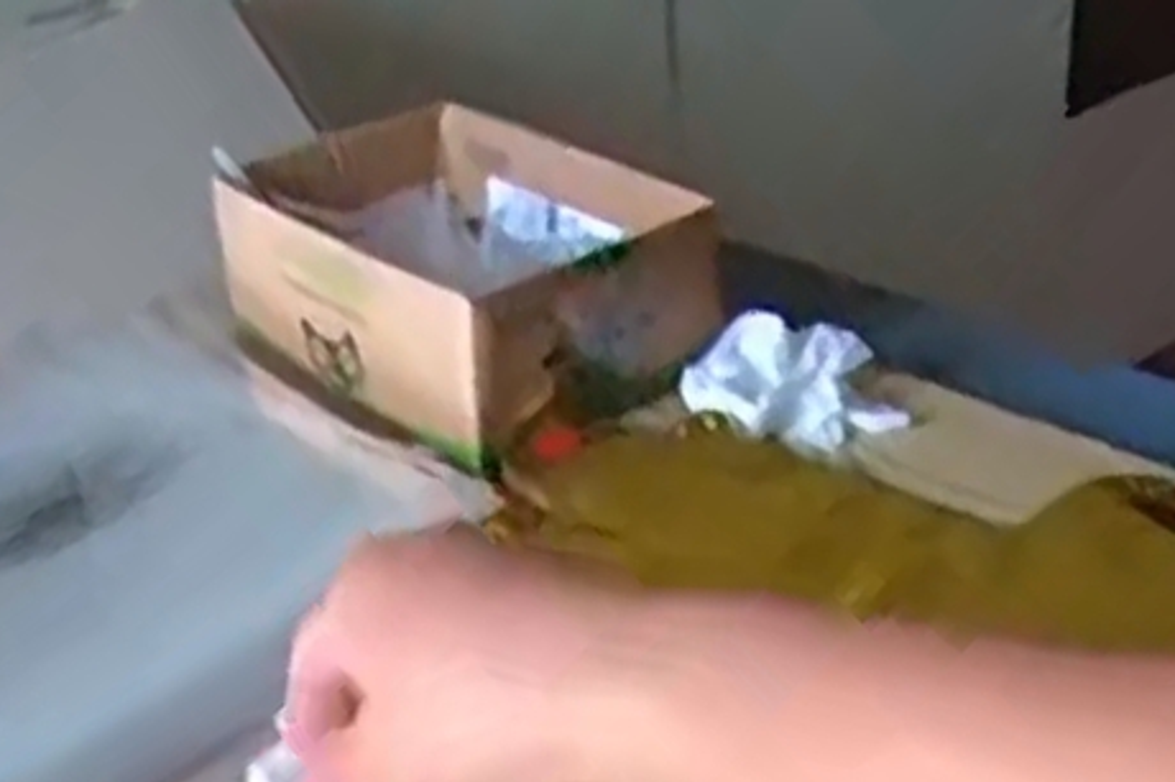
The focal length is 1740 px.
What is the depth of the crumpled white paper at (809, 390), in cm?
65.1
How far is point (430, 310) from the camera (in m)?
0.692
